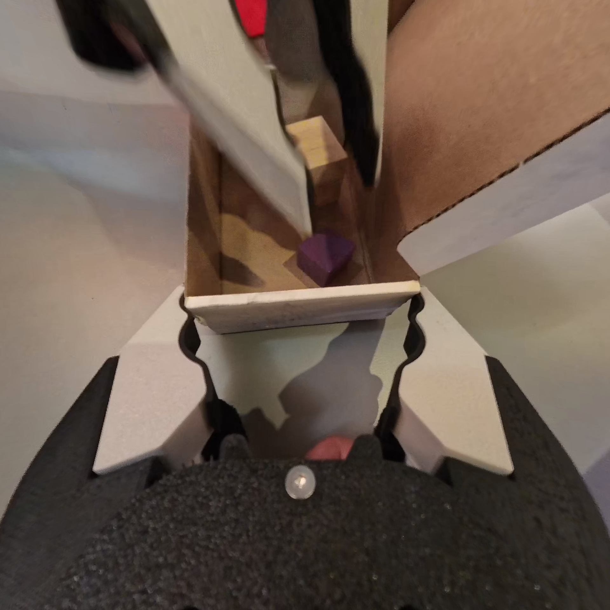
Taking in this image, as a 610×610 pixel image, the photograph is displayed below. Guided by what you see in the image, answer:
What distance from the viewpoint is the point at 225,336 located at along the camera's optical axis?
158mm

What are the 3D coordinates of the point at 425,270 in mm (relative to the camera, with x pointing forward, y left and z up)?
(117, -55, 16)

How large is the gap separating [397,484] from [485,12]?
17.5 centimetres

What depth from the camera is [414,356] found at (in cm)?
9.6

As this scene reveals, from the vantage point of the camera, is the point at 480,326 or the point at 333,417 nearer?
the point at 333,417

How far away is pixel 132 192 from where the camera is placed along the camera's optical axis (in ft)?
0.617

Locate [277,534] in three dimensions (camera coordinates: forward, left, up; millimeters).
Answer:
(43, 5, -39)

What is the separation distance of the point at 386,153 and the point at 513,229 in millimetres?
88

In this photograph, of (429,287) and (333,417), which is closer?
(333,417)

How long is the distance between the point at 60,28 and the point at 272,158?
0.349 metres

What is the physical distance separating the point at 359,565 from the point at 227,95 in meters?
0.105

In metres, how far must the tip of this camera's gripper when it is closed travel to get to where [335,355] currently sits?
0.051

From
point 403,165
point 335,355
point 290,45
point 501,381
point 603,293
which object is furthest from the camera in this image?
point 603,293

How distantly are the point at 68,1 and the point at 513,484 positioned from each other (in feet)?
0.532

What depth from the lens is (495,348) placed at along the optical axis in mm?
165

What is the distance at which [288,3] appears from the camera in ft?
0.295

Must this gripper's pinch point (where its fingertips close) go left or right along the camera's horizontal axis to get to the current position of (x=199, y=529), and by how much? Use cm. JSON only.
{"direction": "left", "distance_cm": 1.7}

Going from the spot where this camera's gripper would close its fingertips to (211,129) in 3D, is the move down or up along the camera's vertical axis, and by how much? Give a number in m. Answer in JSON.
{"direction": "up", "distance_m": 0.037}

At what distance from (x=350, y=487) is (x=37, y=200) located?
0.858 feet

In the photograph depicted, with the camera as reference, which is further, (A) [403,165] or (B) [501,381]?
(A) [403,165]

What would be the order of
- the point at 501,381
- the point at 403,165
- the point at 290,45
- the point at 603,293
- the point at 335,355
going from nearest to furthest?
the point at 501,381 < the point at 290,45 < the point at 403,165 < the point at 335,355 < the point at 603,293

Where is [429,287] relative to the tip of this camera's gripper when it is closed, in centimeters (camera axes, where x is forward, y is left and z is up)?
(2.4, -8.6, -0.3)

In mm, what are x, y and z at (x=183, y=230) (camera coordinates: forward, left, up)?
(181, 86, 53)

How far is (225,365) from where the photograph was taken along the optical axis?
0.152 metres

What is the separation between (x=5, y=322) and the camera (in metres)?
0.153

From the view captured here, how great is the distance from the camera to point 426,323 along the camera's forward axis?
98 mm

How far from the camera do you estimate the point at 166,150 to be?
7.99 inches
